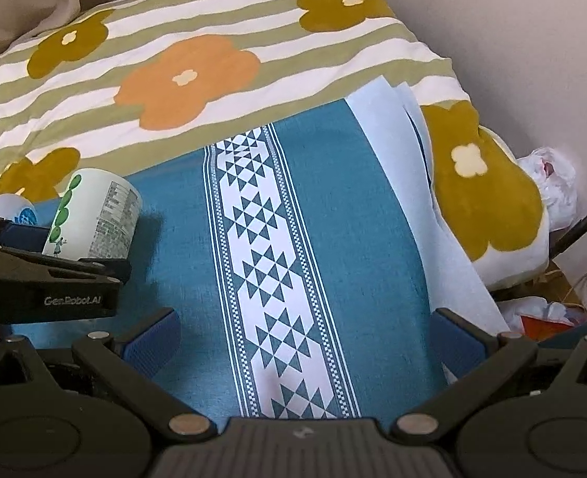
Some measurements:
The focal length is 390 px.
> Point (547,218) vs point (181,265), which is nearer the lens?
point (181,265)
> How far is point (107,188) from where the picture was taken?
249 millimetres
> Looking at this photo, what's the depth of point (411,322)?
241 millimetres
> If you stretched a string from point (181,265) straight to point (357,352), how long would it be?
139 millimetres
> Tell me the distance from the viewpoint to point (196,293).
266 millimetres
> Could you tell me how far apart point (250,383) and point (196,293) really are?
74 millimetres
> In three-dimensional space, how far apart are point (107,188) and point (547,218)?
515 millimetres
